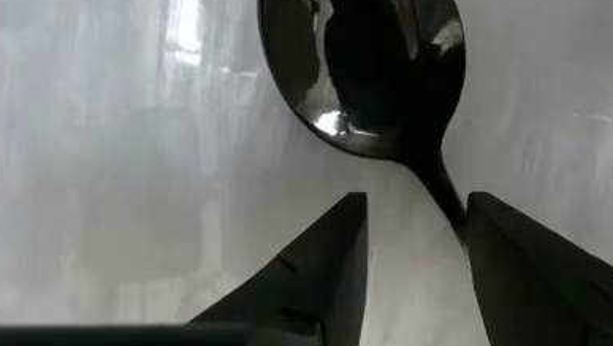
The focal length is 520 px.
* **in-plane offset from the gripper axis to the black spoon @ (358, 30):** left 2 cm, up 4 cm
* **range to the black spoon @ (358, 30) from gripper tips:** 4 cm
